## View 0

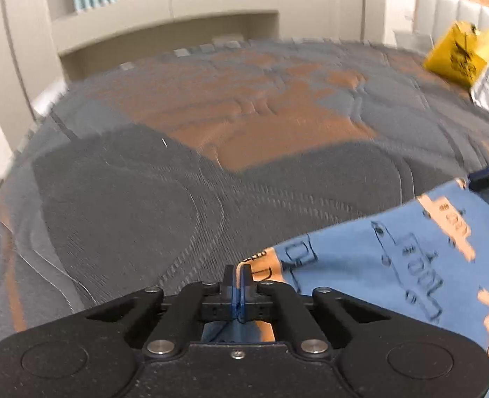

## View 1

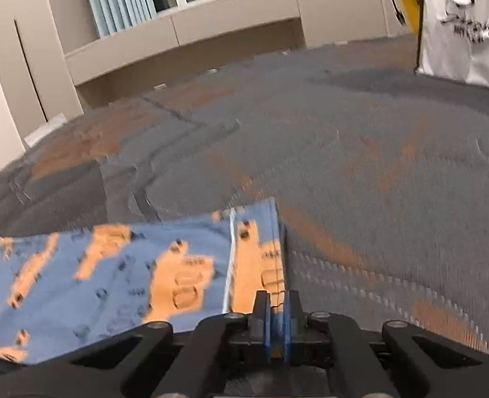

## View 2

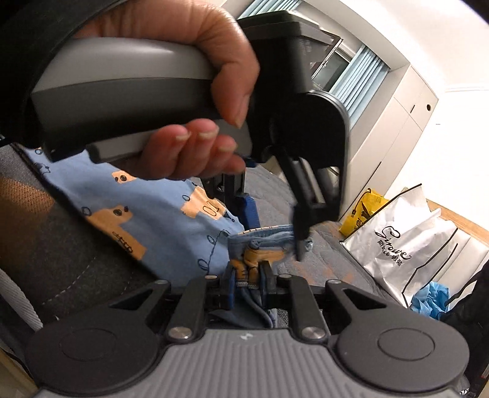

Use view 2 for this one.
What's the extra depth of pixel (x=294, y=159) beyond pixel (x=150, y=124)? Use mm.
Approximately 57 millimeters
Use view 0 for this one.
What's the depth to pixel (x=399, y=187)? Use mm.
Approximately 266 millimeters
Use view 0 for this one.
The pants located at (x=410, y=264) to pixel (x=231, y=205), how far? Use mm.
Approximately 172 millimeters
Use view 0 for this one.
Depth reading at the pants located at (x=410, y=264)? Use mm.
Approximately 172 millimeters
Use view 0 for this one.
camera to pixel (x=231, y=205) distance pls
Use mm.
Approximately 253 millimeters
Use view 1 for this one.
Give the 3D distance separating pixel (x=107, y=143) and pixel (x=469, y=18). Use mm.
Approximately 758 millimeters
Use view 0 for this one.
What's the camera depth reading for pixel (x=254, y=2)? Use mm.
Approximately 1258 millimeters
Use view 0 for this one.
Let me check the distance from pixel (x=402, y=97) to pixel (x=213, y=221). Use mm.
Approximately 547 millimeters
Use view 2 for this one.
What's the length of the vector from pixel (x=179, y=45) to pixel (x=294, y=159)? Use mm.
Approximately 93 millimeters
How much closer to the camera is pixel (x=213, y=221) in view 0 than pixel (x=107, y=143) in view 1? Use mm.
505 millimeters
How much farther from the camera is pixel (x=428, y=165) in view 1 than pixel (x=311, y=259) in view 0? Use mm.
121 millimeters
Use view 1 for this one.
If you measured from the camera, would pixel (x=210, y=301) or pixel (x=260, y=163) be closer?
Pixel (x=210, y=301)
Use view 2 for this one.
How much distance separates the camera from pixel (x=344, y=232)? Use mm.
Approximately 1009 millimeters
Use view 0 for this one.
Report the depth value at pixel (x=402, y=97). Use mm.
Approximately 502 millimeters
